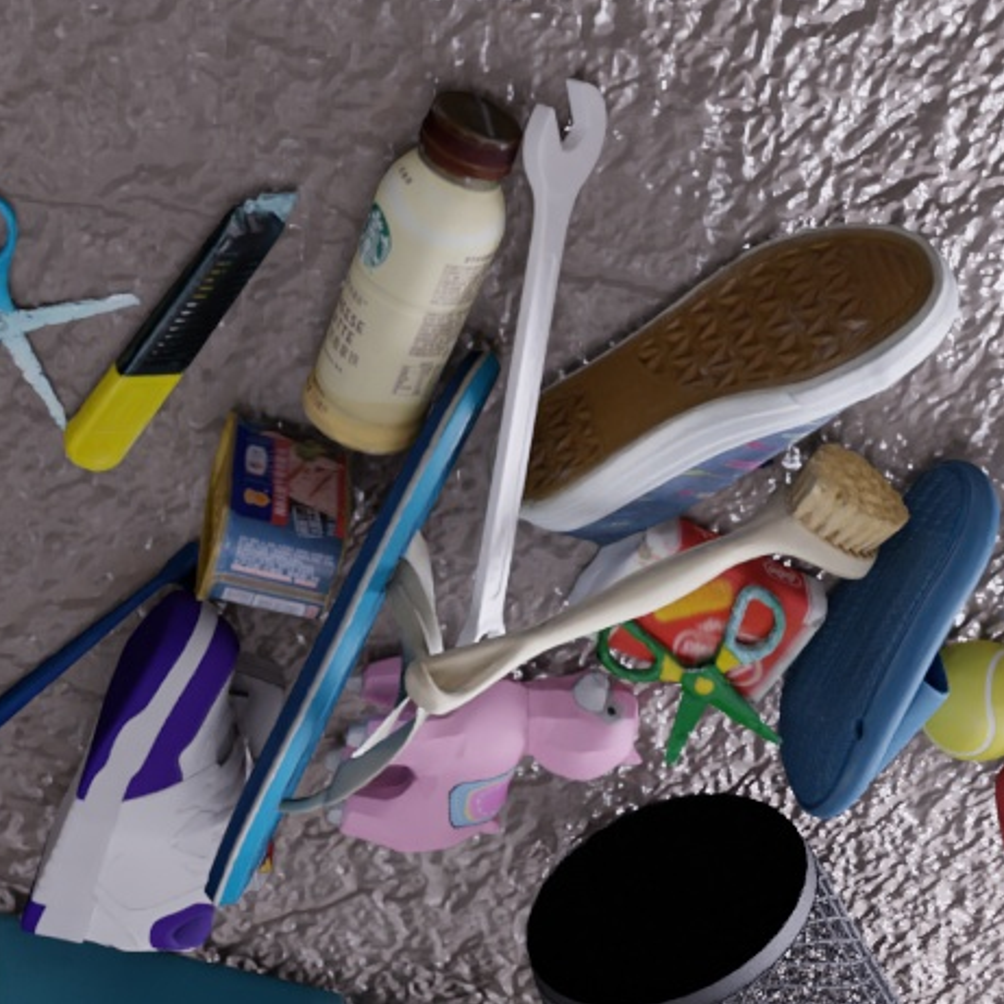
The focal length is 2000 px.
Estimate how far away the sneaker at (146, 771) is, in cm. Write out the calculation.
Edge pixels: (217, 608), (92, 944)
Real span parallel to the image plane ≈ 18.3 cm
Span in pixels = √((217 - 92)² + (944 - 608)²) = 358 px
Depth = focal length · real span / span in pixels = 2000 · 18.3 / 358 = 102.2 cm
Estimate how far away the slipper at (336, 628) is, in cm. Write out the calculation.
Edge pixels: (483, 348), (213, 901)
Real span parallel to the image plane ≈ 29.0 cm
Span in pixels = √((483 - 213)² + (901 - 348)²) = 615 px
Depth = focal length · real span / span in pixels = 2000 · 29.0 / 615 = 94.3 cm
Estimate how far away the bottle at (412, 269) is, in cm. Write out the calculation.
Edge pixels: (483, 91), (353, 450)
Real span parallel to the image plane ≈ 16.6 cm
Span in pixels = √((483 - 353)² + (450 - 91)²) = 382 px
Depth = focal length · real span / span in pixels = 2000 · 16.6 / 382 = 86.9 cm
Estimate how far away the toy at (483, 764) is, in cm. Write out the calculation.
Edge pixels: (349, 738), (639, 760)
Real span parallel to the image plane ≈ 15.4 cm
Span in pixels = √((639 - 349)² + (760 - 738)²) = 291 px
Depth = focal length · real span / span in pixels = 2000 · 15.4 / 291 = 105.8 cm
